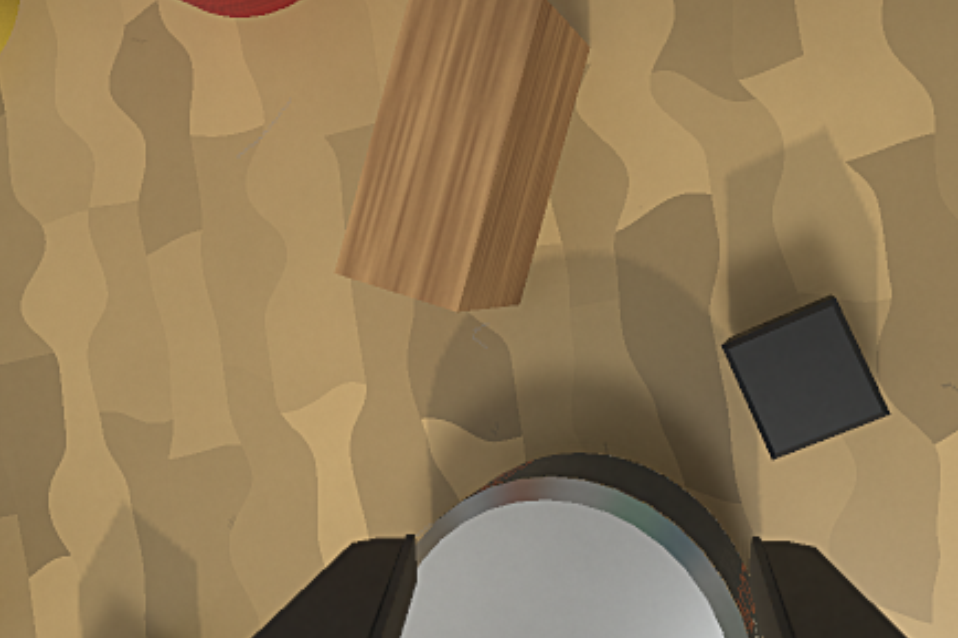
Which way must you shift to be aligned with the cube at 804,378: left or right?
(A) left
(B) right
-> B
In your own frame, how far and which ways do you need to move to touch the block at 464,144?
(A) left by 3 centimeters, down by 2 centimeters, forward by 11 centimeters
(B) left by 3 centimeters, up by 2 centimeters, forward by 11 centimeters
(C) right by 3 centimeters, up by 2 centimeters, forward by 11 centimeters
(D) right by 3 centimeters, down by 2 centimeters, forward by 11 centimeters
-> B
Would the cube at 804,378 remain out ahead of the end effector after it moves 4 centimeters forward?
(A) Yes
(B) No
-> A
